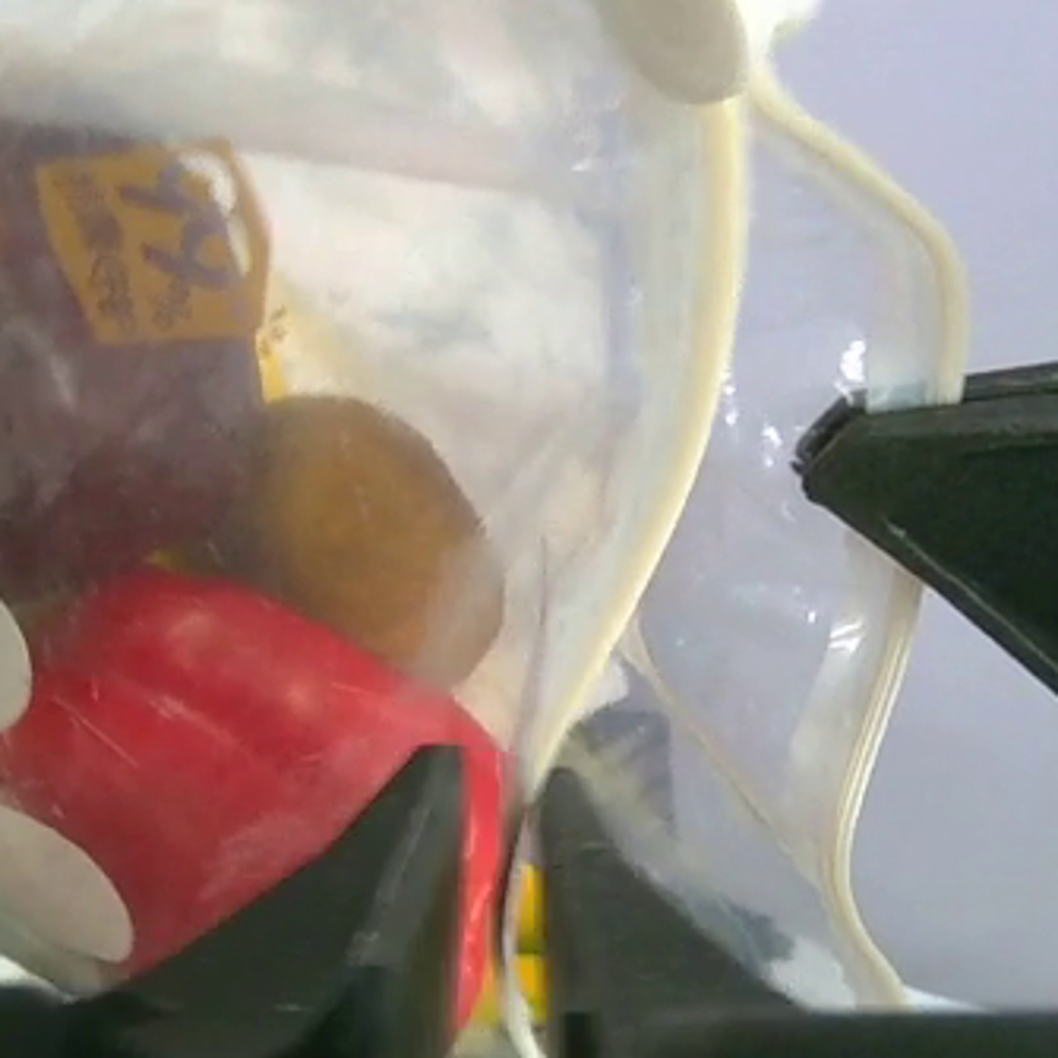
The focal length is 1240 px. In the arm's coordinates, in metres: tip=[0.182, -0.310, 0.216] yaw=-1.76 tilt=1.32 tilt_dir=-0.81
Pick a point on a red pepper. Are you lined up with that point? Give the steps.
Red pepper: pixel (206, 734)
Spot straight below the gripper: (298, 788)
Offset right in the image ≈ -0.009 m
Offset up in the image ≈ 0.008 m
Image right, in the arm's axes = (cos(yaw), sin(yaw)) = (cos(-1.76), sin(-1.76)) = (-0.188, -0.982)
Image up, in the arm's axes = (-sin(yaw), cos(yaw)) = (0.982, -0.188)
Move = offset right × image right + offset up × image up = -0.009 × (-0.188, -0.982) + 0.008 × (0.982, -0.188) = (0.010, 0.007) m
Target = tip + move = (0.182, -0.310) + (0.010, 0.007) = (0.192, -0.303) m
Length of the move = √(0.010² + 0.007²) = 0.012 m
Lined up (within 0.02 m)? 0.012 < 0.02, so yes
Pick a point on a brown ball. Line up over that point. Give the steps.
Brown ball: pixel (326, 544)
Spot straight below the gripper: (298, 788)
Offset right in the image ≈ -0.001 m
Offset up in the image ≈ 0.031 m
Image right, in the arm's axes = (cos(yaw), sin(yaw)) = (cos(-1.76), sin(-1.76)) = (-0.188, -0.982)
Image up, in the arm's axes = (-sin(yaw), cos(yaw)) = (0.982, -0.188)
Move = offset right × image right + offset up × image up = -0.001 × (-0.188, -0.982) + 0.031 × (0.982, -0.188) = (0.031, -0.005) m
Target = tip + move = (0.182, -0.310) + (0.031, -0.005) = (0.213, -0.315) m
Length of the move = √(0.031² + (-0.005)²) = 0.031 m
Lined up before the move (within 0.02 m)? 0.031 ≥ 0.02, so no
